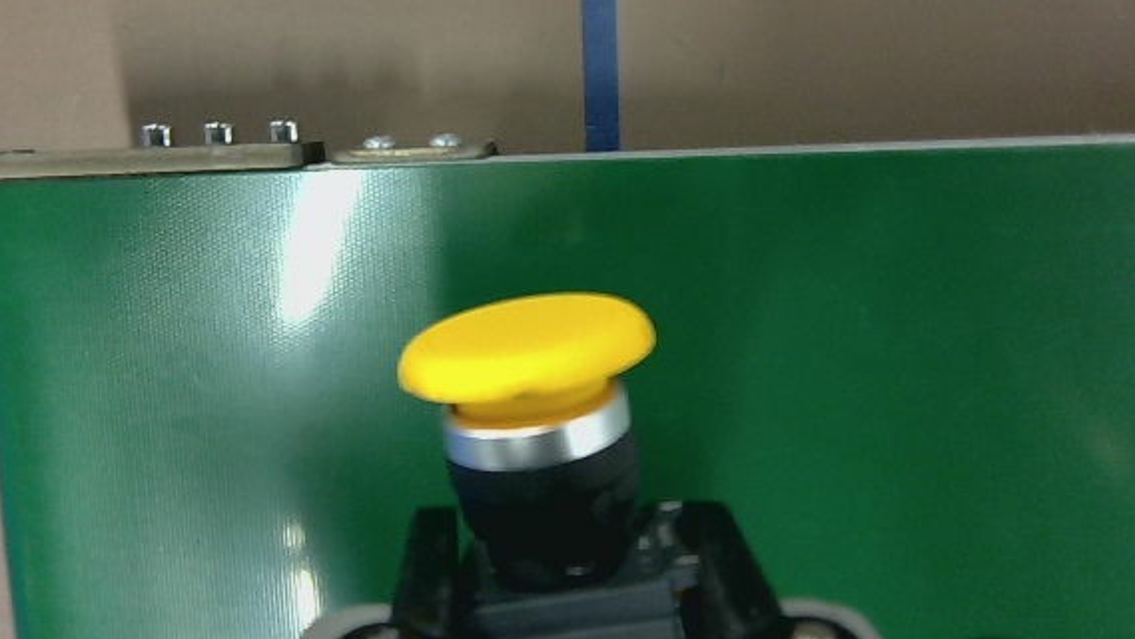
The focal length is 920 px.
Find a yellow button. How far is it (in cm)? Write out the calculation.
Pixel: (527, 362)
Opposite edges: (399, 378), (653, 344)
Size in pixels = √((653 - 399)² + (378 - 344)²) = 256 px
True size ≈ 4.2 cm
Distance from the camera = focal length × true size / size in pixels = 920 × 4.2 / 256 = 15.1 cm
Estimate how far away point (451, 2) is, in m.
0.264
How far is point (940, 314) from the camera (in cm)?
20.6
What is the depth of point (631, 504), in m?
0.144
